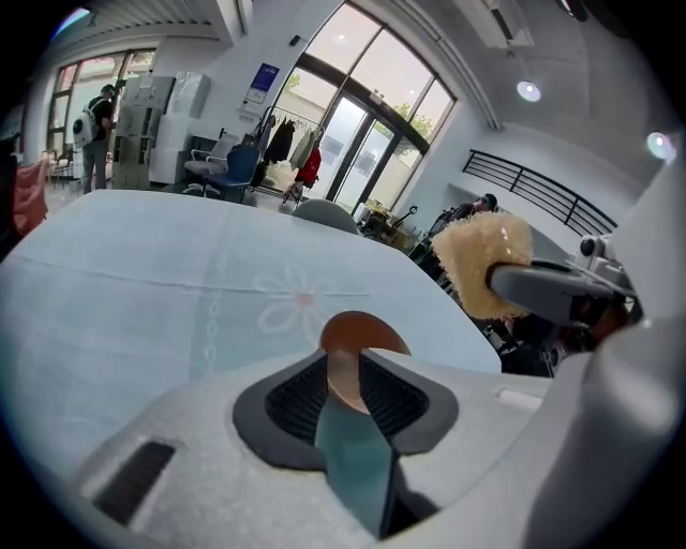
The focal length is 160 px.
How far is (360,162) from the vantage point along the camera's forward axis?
318.2 cm

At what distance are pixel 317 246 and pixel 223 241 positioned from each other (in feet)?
0.708

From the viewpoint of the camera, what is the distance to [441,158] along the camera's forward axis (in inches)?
125.09

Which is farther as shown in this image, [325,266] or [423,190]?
[423,190]

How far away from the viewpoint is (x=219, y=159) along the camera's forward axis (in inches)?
58.96

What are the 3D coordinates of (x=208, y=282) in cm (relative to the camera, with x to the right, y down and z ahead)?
(-18.1, 2.0, 18.0)

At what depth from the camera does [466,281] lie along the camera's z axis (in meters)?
0.108

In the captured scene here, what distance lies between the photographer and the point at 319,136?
95.95 inches

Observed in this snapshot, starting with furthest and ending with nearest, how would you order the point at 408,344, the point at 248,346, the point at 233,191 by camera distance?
the point at 233,191, the point at 408,344, the point at 248,346

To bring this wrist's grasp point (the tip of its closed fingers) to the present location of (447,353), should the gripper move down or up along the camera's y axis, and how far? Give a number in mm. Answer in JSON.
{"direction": "down", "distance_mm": 130}

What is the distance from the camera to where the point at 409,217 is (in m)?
3.848

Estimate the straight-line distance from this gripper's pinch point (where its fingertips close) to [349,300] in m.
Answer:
0.180

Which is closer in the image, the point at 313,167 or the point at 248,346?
the point at 248,346

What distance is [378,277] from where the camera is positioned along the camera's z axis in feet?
1.380

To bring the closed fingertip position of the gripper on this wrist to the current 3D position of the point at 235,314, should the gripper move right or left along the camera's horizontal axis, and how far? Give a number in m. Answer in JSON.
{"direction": "left", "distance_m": 0.137}

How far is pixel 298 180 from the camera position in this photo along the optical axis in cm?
263.3

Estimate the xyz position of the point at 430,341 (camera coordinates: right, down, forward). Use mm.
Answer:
(183, 154, 295)

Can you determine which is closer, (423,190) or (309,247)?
(309,247)

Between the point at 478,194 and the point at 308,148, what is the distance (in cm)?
403.4

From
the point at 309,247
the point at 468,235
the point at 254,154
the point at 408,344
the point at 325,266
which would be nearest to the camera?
the point at 468,235

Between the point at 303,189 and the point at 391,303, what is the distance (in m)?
3.279

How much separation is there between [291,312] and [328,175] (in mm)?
3599

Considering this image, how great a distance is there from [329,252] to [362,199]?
3656 millimetres

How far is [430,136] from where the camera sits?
3101mm

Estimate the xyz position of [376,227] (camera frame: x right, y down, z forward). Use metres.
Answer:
(0.745, -0.886, 3.444)

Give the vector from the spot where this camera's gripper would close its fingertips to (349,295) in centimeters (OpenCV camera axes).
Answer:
(0.6, -0.1, 19.2)

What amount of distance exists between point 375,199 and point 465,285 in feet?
13.382
